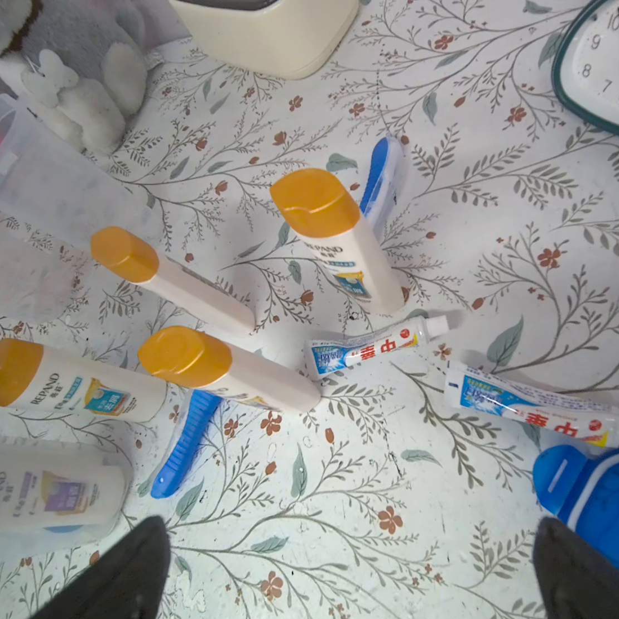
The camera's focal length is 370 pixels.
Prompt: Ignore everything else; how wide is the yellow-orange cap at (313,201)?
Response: I'd estimate 3.1 centimeters.

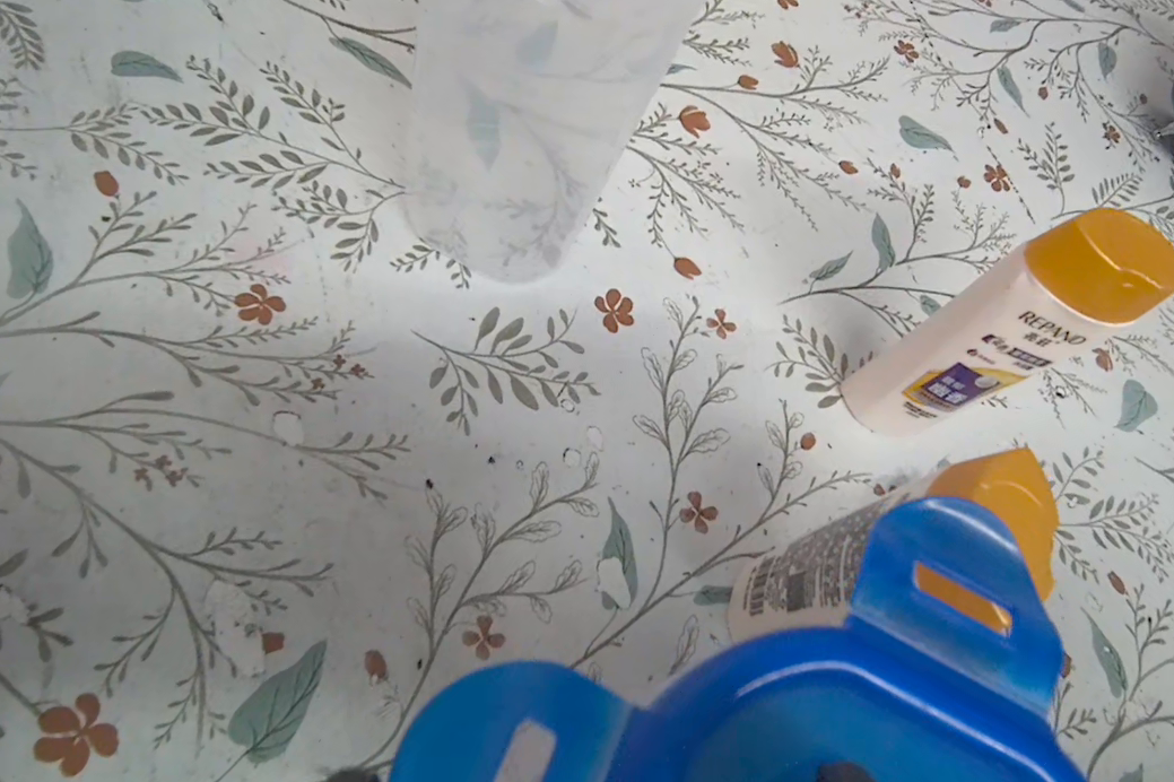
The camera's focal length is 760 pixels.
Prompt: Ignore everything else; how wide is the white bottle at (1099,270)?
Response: I'd estimate 3.4 centimeters.

